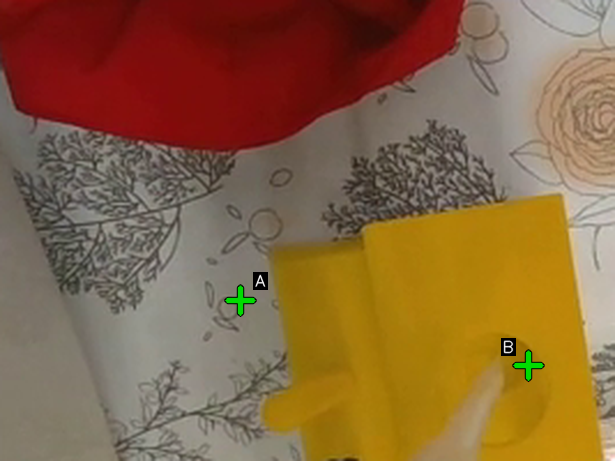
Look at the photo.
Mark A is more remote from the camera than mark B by 4in.
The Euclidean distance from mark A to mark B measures 5in.
